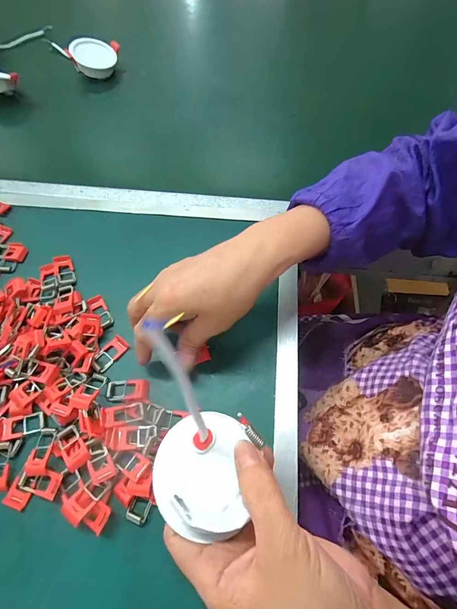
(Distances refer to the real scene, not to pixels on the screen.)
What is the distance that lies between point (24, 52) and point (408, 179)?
68.3 centimetres

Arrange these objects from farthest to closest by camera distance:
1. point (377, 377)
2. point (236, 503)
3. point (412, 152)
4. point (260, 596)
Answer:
1. point (377, 377)
2. point (412, 152)
3. point (236, 503)
4. point (260, 596)

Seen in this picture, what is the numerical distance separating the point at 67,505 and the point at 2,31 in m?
2.180

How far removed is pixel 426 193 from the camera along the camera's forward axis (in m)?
0.284

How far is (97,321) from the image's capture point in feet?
1.044

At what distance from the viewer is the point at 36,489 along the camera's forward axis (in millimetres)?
265

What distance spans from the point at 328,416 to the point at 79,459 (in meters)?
0.225

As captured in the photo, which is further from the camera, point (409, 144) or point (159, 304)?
point (409, 144)

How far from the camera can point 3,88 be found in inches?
19.71

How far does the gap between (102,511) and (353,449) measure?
21.2cm

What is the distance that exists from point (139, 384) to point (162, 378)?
0.021m

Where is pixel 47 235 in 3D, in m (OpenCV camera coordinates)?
(-0.210, -0.081, 0.383)

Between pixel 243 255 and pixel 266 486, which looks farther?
pixel 243 255

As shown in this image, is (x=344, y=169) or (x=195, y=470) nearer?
(x=195, y=470)

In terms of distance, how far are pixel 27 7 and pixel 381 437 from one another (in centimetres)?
212.3

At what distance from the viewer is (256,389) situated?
30.4cm

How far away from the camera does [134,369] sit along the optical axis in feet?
1.021

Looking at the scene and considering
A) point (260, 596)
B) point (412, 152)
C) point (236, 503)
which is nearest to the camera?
point (260, 596)

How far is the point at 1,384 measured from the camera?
0.970 feet

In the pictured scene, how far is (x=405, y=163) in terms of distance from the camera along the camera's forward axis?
0.284 metres

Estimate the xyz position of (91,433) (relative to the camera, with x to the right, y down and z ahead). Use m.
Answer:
(-0.111, 0.104, 0.271)

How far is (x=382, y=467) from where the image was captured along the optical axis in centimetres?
27.0

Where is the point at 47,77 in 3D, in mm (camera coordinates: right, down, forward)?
(-300, -377, 542)
